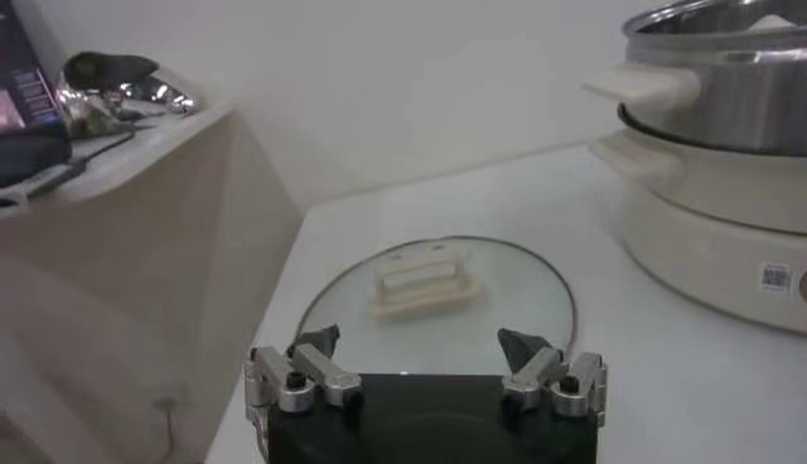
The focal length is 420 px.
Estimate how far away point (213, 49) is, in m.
0.63
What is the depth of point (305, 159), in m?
0.72
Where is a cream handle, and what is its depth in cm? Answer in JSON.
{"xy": [637, 85], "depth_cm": 29.3}
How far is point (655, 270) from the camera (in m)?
0.39
